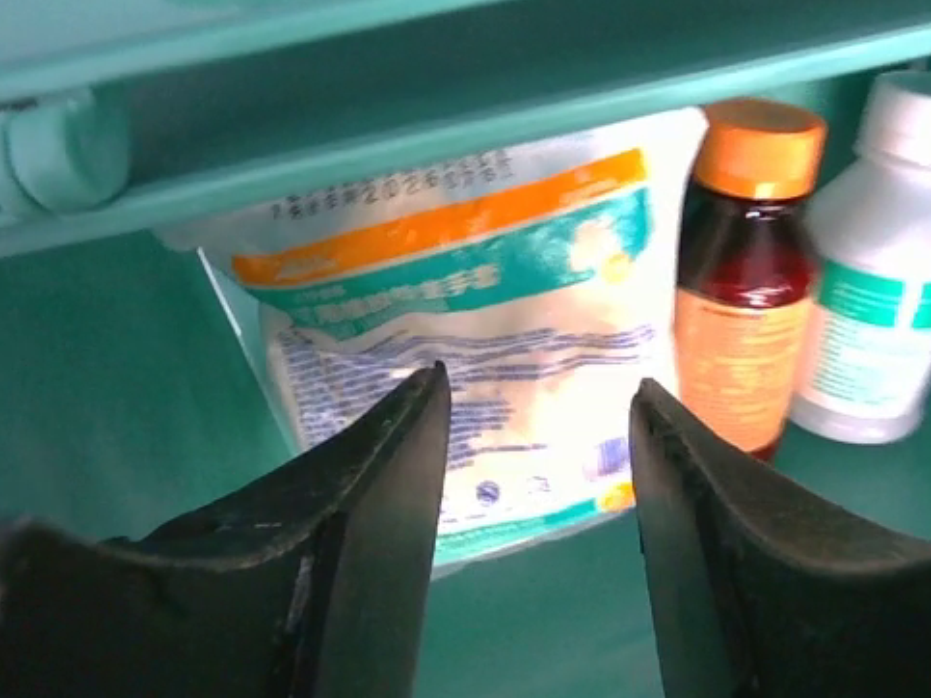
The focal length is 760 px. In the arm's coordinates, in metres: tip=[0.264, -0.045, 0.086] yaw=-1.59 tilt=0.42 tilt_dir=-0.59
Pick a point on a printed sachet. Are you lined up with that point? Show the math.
Printed sachet: at (453, 309)
Going straight down, the gripper lands at: (526, 362)
Error right in the picture ≈ -0.014 m
Error up in the picture ≈ 0.017 m
Picture right, in the arm's axes = (cos(yaw), sin(yaw)) = (cos(-1.59), sin(-1.59)) = (-0.019, -1.000)
Picture up, in the arm's axes = (-sin(yaw), cos(yaw)) = (1.000, -0.019)
Move = error right × picture right + error up × picture up = -0.014 × (-0.019, -1.000) + 0.017 × (1.000, -0.019) = (0.017, 0.014) m
New position = tip + move = (0.264, -0.045) + (0.017, 0.014) = (0.281, -0.031) m
Distance to move = √(0.017² + 0.014²) = 0.022 m
Lined up (within 0.02 m)? 0.022 ≥ 0.02, so no
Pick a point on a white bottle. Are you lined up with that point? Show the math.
White bottle: at (897, 280)
Going straight down, the gripper lands at: (526, 362)
Error right in the picture ≈ 0.099 m
Error up in the picture ≈ -0.001 m
Picture right, in the arm's axes = (cos(yaw), sin(yaw)) = (cos(-1.59), sin(-1.59)) = (-0.019, -1.000)
Picture up, in the arm's axes = (-sin(yaw), cos(yaw)) = (1.000, -0.019)
Move = error right × picture right + error up × picture up = 0.099 × (-0.019, -1.000) + (-0.001) × (1.000, -0.019) = (-0.003, -0.099) m
New position = tip + move = (0.264, -0.045) + (-0.003, -0.099) = (0.261, -0.144) m
Distance to move = √((-0.003)² + (-0.099)²) = 0.099 m
Lined up (within 0.02 m)? 0.099 ≥ 0.02, so no
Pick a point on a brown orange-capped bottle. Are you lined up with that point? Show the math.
Brown orange-capped bottle: at (743, 299)
Going straight down, the gripper lands at: (526, 362)
Error right in the picture ≈ 0.056 m
Error up in the picture ≈ -0.001 m
Picture right, in the arm's axes = (cos(yaw), sin(yaw)) = (cos(-1.59), sin(-1.59)) = (-0.019, -1.000)
Picture up, in the arm's axes = (-sin(yaw), cos(yaw)) = (1.000, -0.019)
Move = error right × picture right + error up × picture up = 0.056 × (-0.019, -1.000) + (-0.001) × (1.000, -0.019) = (-0.002, -0.056) m
New position = tip + move = (0.264, -0.045) + (-0.002, -0.056) = (0.262, -0.101) m
Distance to move = √((-0.002)² + (-0.056)²) = 0.056 m
Lined up (within 0.02 m)? 0.056 ≥ 0.02, so no
